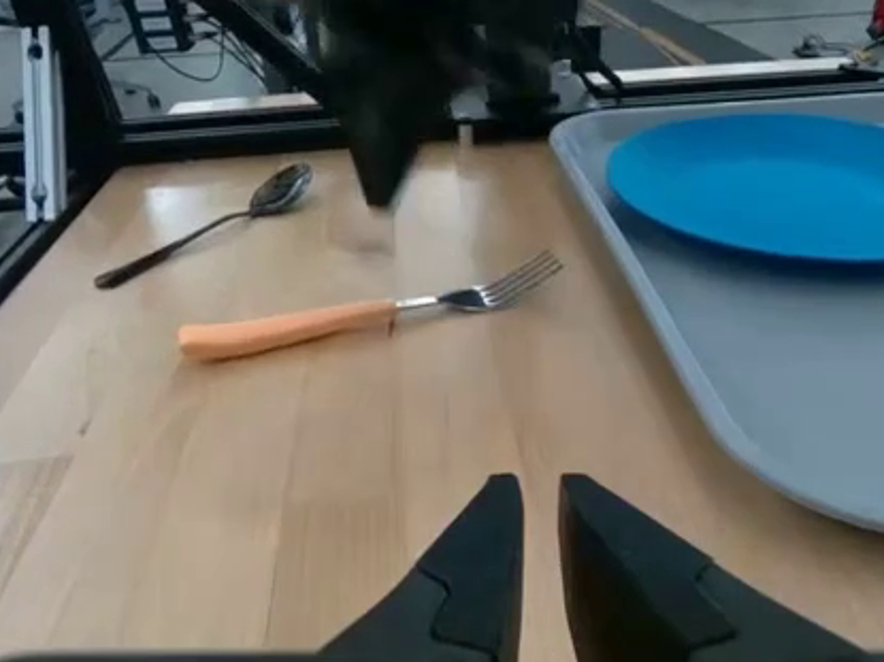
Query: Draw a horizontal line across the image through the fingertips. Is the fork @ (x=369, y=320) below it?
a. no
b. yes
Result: a
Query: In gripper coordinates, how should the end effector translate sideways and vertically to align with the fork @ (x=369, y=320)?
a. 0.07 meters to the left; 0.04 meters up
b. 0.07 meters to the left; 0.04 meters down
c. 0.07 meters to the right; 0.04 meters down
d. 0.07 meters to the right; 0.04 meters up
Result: b
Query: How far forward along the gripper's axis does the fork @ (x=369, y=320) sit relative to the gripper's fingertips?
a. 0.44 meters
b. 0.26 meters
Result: b
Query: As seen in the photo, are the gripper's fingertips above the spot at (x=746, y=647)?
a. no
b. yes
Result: b
